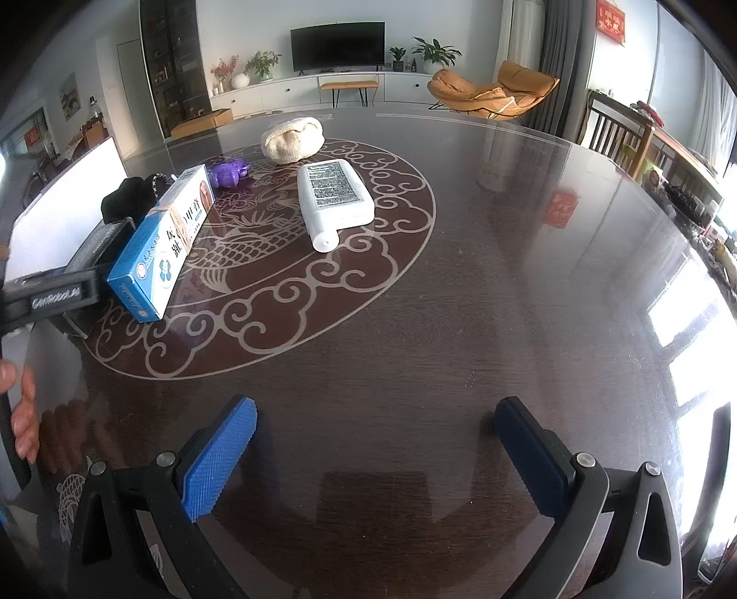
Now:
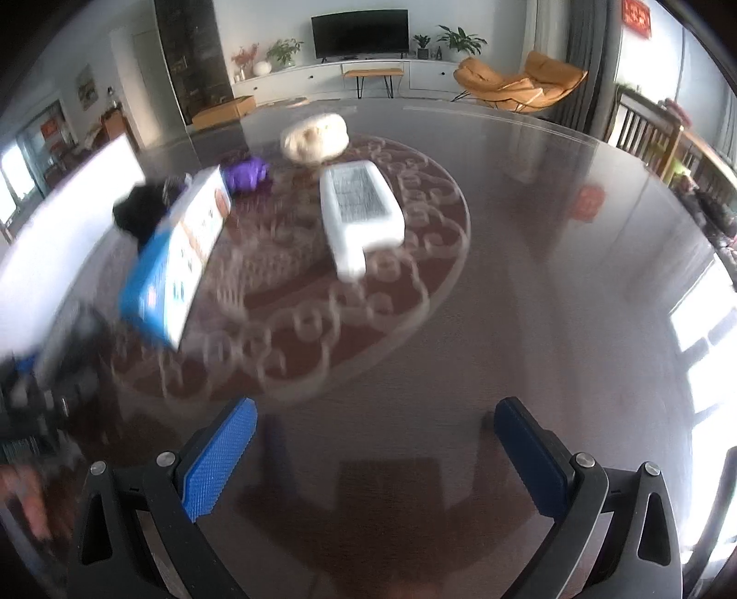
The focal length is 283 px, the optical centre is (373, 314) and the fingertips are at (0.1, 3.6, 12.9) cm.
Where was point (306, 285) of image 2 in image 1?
[284, 267]
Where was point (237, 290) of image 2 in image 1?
[220, 274]
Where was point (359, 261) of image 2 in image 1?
[334, 241]
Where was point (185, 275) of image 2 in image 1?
[171, 259]
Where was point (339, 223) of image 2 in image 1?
[316, 208]
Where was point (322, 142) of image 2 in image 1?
[299, 142]
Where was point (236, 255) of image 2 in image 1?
[219, 244]
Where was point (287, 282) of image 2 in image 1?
[266, 264]
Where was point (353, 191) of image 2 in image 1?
[327, 184]
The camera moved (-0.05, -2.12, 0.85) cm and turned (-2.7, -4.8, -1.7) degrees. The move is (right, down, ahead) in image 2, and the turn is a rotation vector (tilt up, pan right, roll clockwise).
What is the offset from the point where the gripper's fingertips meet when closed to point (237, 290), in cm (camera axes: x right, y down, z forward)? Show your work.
Same point in image 1: (220, 274)
Lens distortion: too large to triangulate
Depth by eye ~ 14.9 cm
Right of the camera ~ -7.8 cm
Down from the camera ~ -1.3 cm
From the fingertips = (right, down, depth) - fingertips = (-7.8, -1.3, 14.9) - (0.1, 3.6, 12.9) = (-7.9, -4.9, 2.0) cm
Between the fingers? no
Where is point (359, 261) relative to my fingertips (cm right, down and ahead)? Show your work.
Same point in image 1: (334, 241)
Lens distortion: small
Without the rotation = (334, 241) rotated by (2.7, 4.8, 1.7) degrees = (360, 226)
Disparity in y = 226 - 261 = -35 px
Pixels from centre = 226 - 314 = -88 px
Depth = (focal length * move down - pixels from centre * move ahead) / disparity = (283 * (-2.12) - (-88) * 0.85) / (-35) = (-599.96 - (-74.8)) / (-35) = -525.16 / (-35) = 15.0 cm
Right of the camera = (x - centre x) * depth / focal length = (359 - 373) * 15.0 / 283 = -0.7 cm
Down from the camera = (y - centre y) * depth / focal length = (261 - 314) * 15.0 / 283 = -2.8 cm
From the fingertips = (right, down, depth) - fingertips = (-0.7, -2.8, 15.0) - (0.1, 3.6, 12.9) = (-0.8, -6.4, 2.1) cm
Between the fingers? no
